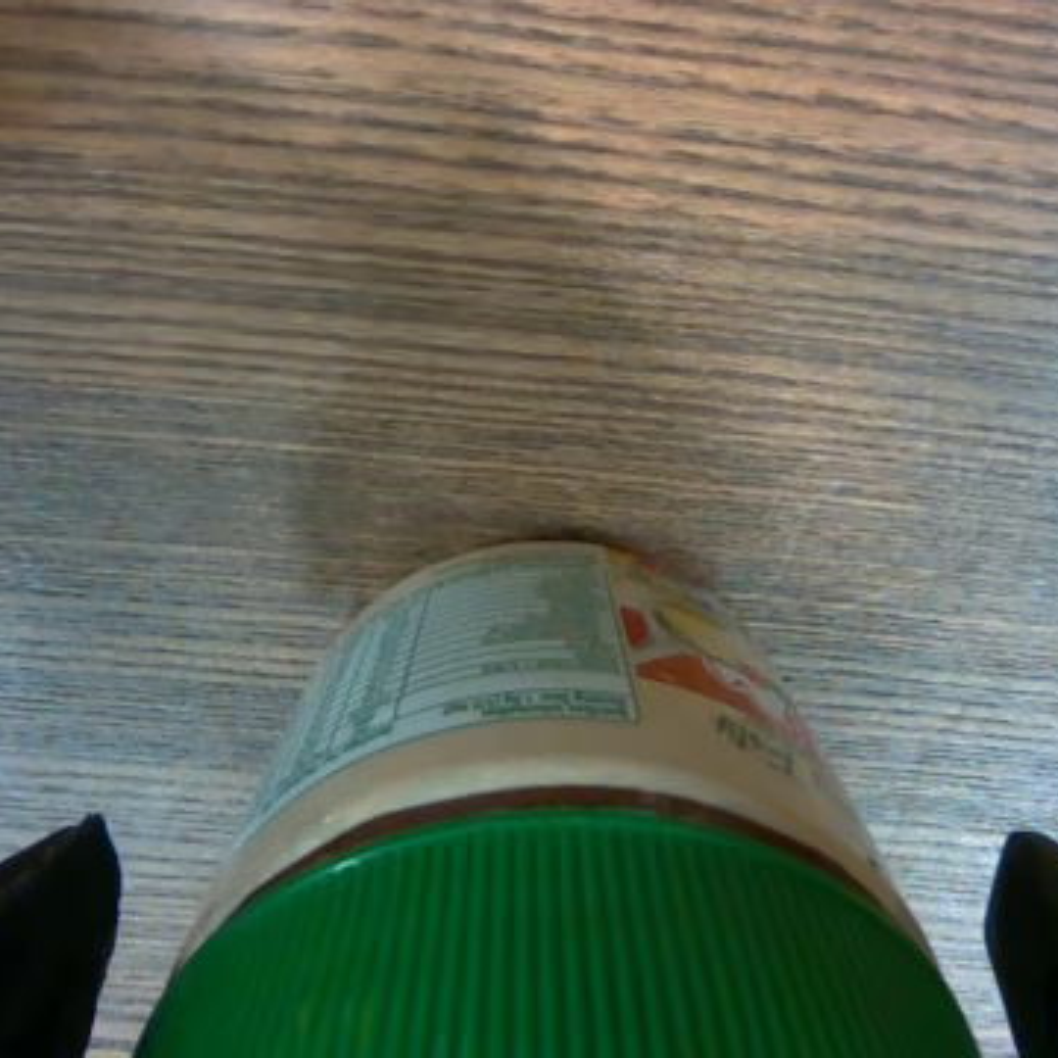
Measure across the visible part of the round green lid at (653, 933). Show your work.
True size ≈ 4.9 cm
Endpoints: (216, 933), (900, 933)
Size in the image = 900 - 216 = 684 px
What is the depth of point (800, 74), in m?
0.109
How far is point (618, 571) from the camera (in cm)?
11.6
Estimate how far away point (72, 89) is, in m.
0.108
